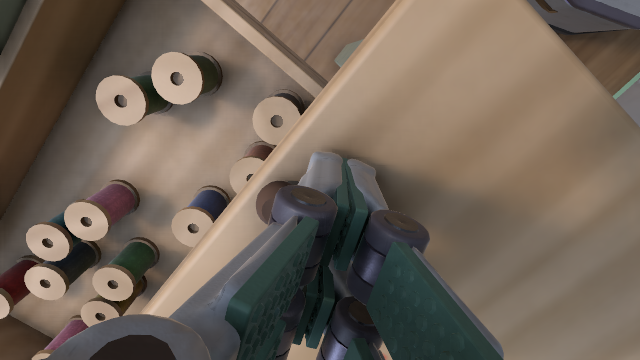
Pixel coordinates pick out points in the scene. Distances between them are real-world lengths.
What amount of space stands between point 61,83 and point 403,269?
260 millimetres

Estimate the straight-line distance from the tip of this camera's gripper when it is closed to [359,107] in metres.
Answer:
0.048

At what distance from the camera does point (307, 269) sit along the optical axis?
8.6cm

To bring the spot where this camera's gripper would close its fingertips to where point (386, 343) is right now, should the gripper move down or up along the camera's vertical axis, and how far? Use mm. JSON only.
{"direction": "down", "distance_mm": 17}

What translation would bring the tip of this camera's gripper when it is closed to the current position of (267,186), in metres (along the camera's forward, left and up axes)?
(0.006, 0.022, 0.017)

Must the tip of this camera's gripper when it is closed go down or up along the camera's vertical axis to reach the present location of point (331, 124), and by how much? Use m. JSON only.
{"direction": "up", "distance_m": 0.041}

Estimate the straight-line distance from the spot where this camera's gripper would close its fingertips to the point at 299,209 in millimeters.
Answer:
50

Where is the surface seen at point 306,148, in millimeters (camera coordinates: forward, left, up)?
(137, 5, 12)

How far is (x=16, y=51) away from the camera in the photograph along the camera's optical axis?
0.180m

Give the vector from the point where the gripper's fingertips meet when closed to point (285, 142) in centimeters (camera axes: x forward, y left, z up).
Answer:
(1.1, 1.6, 3.4)

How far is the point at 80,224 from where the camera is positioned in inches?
9.42

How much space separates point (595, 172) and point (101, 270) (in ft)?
0.983

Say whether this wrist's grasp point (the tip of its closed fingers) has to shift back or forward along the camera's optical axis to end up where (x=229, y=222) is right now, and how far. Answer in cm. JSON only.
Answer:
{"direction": "forward", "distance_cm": 2.1}

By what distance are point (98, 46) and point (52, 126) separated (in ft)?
0.238

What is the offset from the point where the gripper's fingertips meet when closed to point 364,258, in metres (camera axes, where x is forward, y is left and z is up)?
(-0.040, -0.009, -0.001)

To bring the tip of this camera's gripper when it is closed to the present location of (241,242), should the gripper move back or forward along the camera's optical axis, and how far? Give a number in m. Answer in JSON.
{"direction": "forward", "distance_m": 0.024}

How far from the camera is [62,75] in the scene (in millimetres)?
226

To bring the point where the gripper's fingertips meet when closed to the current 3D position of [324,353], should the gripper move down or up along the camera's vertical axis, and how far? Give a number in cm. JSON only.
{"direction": "down", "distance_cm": 3.0}

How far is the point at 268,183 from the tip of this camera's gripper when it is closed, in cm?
3.3

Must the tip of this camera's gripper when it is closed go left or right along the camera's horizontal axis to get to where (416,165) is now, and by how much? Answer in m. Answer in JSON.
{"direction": "right", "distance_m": 0.036}
